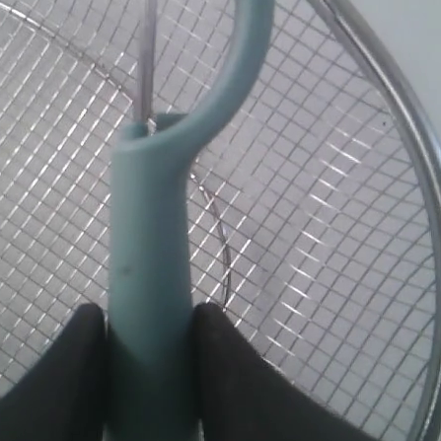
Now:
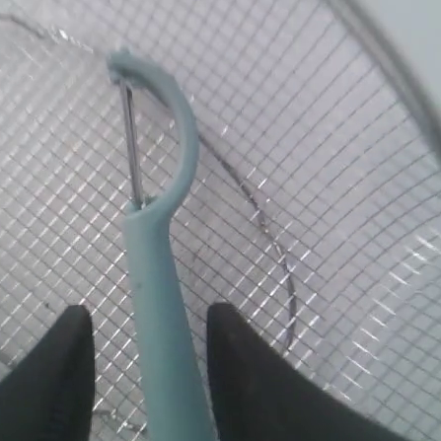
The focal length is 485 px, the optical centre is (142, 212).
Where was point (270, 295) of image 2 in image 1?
[200, 247]
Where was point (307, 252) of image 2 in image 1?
[236, 193]
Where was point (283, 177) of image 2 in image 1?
hidden
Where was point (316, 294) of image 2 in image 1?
[250, 240]
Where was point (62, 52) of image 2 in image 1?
out of view
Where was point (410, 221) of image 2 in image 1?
[349, 149]
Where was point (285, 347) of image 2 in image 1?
[221, 304]
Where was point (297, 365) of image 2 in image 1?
[236, 323]
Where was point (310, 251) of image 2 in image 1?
[239, 192]
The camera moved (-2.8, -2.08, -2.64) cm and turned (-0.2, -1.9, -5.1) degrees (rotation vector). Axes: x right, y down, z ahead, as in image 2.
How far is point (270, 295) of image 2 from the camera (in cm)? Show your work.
Match in image 1: (200, 247)
Lens distortion: small
Corrected for the turn = (200, 247) rotated by (0.2, 1.9, 5.1) degrees = (213, 251)
Disparity in x = 213 - 270 = -57 px
Pixels from centre = 213 - 142 = 71 px
Depth = (focal length * move right - pixels from centre * move ahead) / disparity = (485 * (-2.8) - 71 * (-2.64)) / (-57) = (-1358 - (-187.44)) / (-57) = -1170.56 / (-57) = 20.5 cm
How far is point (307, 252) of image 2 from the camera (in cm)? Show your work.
Match in image 1: (236, 193)
Lens distortion: small
Corrected for the turn = (236, 193) rotated by (0.2, 1.9, 5.1) degrees = (254, 200)
Disparity in x = 254 - 307 = -53 px
Pixels from centre = 254 - 142 = 112 px
Depth = (focal length * move right - pixels from centre * move ahead) / disparity = (485 * (-2.8) - 112 * (-2.64)) / (-53) = (-1358 - (-295.68)) / (-53) = -1062.32 / (-53) = 20.0 cm
